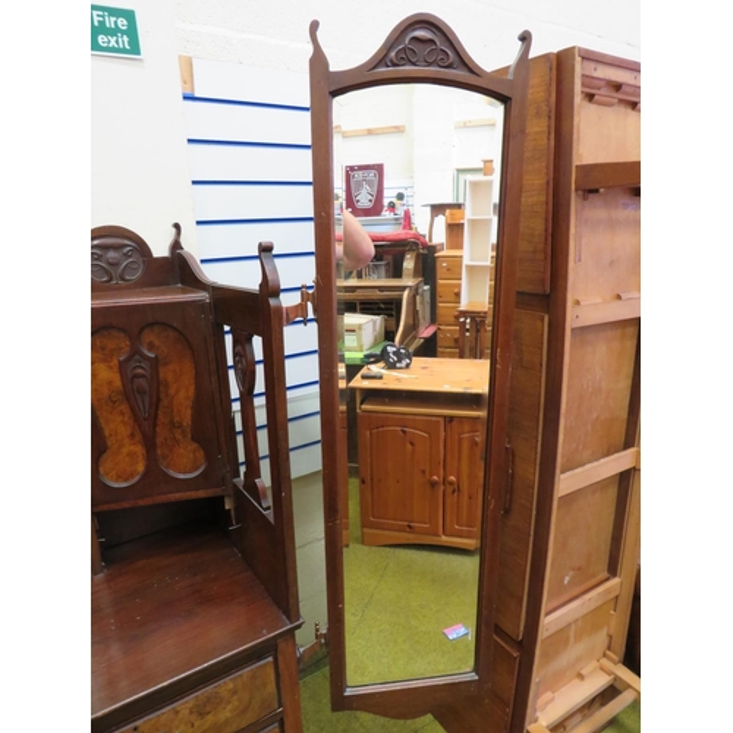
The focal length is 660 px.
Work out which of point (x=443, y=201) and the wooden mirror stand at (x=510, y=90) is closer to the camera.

The wooden mirror stand at (x=510, y=90) is in front.

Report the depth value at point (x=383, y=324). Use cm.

About 159.1 cm from the camera.

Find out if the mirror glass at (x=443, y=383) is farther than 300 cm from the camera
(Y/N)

N

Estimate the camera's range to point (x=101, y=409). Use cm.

Somewhere near 158.4 cm.

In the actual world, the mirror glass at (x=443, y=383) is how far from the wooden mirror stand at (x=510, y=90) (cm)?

~70.0 cm

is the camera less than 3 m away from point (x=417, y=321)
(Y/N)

Y

